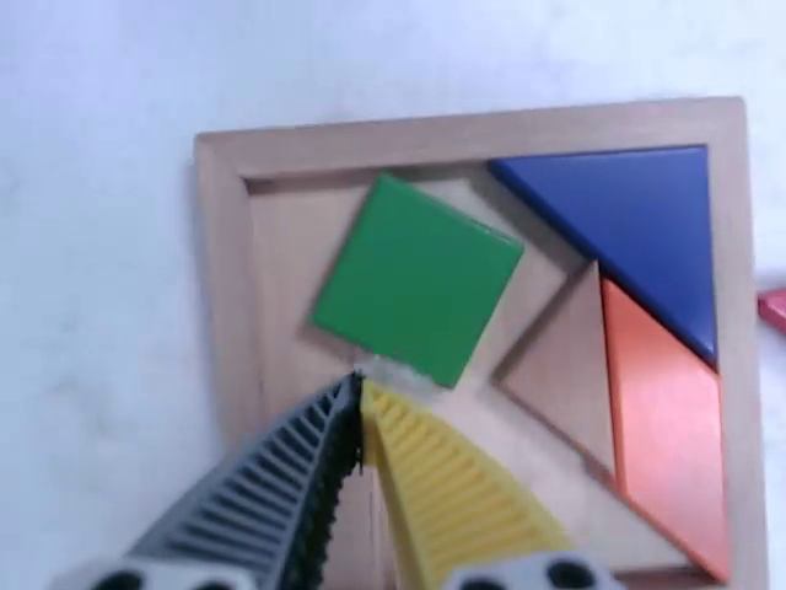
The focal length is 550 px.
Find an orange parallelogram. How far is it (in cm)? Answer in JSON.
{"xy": [663, 430], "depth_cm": 12.5}
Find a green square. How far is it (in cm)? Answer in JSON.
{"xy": [418, 289], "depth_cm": 12.2}
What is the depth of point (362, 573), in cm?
13.0
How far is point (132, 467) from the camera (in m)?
0.130
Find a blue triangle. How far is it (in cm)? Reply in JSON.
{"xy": [633, 226], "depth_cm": 12.2}
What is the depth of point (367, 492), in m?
0.129
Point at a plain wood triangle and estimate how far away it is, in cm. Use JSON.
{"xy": [568, 375], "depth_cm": 12.5}
